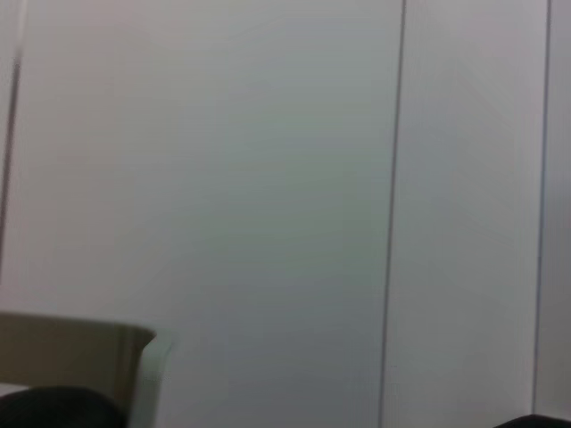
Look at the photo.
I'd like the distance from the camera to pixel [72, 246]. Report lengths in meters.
~0.397 m

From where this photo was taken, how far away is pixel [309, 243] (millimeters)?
~539 mm

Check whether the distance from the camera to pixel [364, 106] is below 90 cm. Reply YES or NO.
YES

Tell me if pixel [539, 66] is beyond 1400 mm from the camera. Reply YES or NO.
NO

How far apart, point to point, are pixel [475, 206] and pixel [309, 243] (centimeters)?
~32.6 cm

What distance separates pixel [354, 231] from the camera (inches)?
~22.9 in

